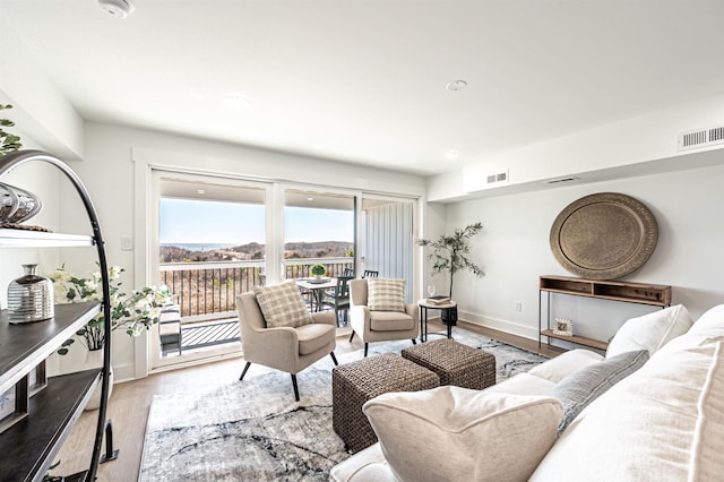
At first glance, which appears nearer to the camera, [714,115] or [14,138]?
[14,138]

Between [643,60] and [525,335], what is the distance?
10.6 feet

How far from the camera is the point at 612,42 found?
1595mm

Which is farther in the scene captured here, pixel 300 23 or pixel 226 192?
pixel 226 192

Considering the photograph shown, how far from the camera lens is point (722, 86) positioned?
203 cm

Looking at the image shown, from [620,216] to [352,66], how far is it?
3147 mm

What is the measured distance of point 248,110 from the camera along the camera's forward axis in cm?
241

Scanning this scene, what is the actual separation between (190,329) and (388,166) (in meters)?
3.37

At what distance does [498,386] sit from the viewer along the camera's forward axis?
1.67 metres

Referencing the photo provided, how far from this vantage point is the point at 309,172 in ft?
12.2

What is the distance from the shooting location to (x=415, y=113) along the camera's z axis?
250cm

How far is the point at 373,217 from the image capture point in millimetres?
4594

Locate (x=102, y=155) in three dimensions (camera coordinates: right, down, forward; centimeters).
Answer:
(-235, -77, 268)

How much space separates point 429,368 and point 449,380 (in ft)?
0.56

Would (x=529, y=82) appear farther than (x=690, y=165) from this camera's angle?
No

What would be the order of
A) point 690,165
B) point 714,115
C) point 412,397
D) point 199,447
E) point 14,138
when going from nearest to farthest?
point 412,397, point 14,138, point 199,447, point 714,115, point 690,165

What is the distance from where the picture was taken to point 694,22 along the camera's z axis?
144 cm

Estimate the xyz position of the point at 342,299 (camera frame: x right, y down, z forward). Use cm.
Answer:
(-27, 79, 403)

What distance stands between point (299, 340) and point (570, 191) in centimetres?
347

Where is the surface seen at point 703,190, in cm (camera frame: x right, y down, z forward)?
(311, -46, 270)

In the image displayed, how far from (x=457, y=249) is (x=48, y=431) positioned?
453 centimetres

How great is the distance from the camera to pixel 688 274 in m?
2.77

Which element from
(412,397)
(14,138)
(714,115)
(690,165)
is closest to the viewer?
(412,397)
